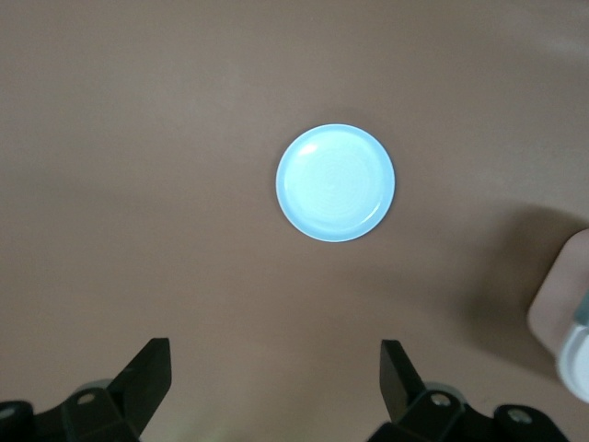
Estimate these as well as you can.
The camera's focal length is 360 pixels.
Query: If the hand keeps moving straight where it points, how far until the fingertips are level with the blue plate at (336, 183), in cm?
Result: 42.1
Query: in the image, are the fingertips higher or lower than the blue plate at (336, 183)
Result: Lower.
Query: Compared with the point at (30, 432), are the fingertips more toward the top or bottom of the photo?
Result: Top.
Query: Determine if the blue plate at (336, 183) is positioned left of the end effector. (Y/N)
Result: N.
